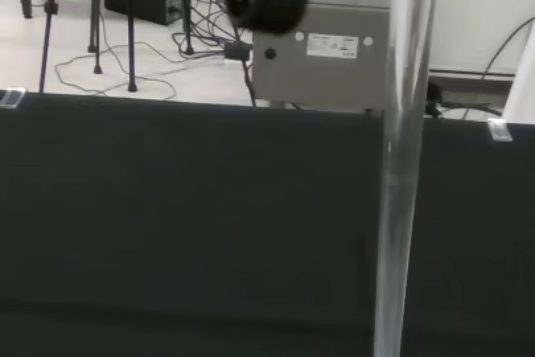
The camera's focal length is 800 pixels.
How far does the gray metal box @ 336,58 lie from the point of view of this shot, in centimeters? approximately 224.5 cm
